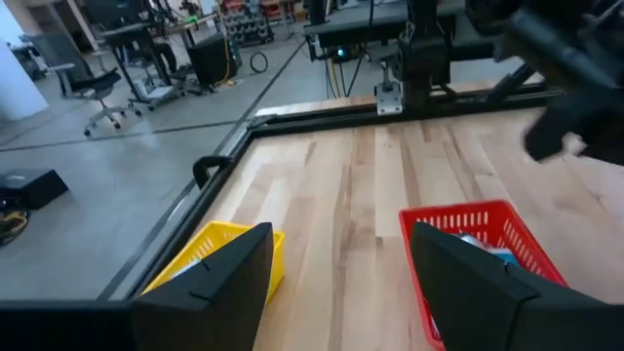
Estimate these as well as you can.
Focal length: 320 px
closest to cam between point (585, 240) and point (554, 127)?
Point (554, 127).
Is point (97, 106) nearer to the camera than point (92, 83), or the other way round?
Point (92, 83).
Tell me the distance between the camera and point (5, 182).
About 8.3 feet.
